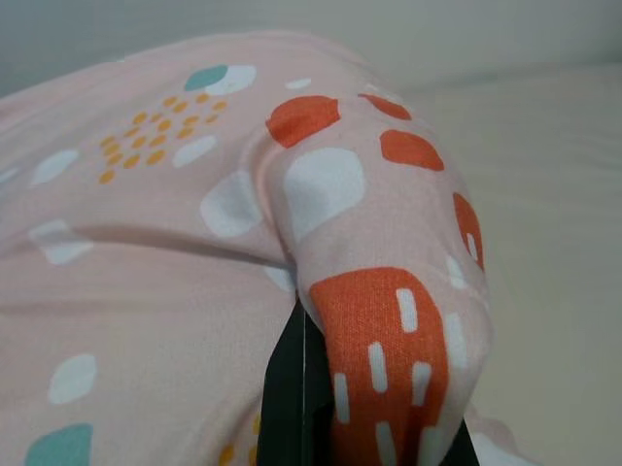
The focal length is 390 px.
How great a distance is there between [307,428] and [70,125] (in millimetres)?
184

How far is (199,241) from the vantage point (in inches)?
4.71

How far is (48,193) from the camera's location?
0.494 feet

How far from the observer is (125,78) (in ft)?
0.66

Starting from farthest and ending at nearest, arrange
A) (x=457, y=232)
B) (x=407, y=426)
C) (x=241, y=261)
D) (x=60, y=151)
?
(x=60, y=151)
(x=241, y=261)
(x=457, y=232)
(x=407, y=426)

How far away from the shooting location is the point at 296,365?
0.07 meters

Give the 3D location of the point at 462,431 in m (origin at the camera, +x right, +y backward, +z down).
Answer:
(0.024, -0.061, 0.032)

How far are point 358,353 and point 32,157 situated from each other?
0.18m

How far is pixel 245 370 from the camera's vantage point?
0.310 ft

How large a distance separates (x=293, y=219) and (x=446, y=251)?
4.0 centimetres

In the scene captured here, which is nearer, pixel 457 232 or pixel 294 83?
pixel 457 232

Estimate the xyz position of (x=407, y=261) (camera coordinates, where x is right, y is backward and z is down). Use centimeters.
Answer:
(1.8, -7.1, 0.6)

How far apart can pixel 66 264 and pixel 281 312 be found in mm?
77

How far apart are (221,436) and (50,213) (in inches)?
4.16

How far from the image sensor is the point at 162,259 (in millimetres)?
122

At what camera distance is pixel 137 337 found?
0.11 m

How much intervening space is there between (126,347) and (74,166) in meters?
0.09

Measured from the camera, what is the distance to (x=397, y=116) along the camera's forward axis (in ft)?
0.39

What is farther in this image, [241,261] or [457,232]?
[241,261]

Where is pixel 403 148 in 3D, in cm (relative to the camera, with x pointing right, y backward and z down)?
(2.3, -9.8, -2.0)

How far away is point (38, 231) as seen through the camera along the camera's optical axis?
137 millimetres

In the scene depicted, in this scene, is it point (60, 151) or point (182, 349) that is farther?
point (60, 151)

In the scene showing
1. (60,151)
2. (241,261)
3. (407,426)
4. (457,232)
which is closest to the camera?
(407,426)
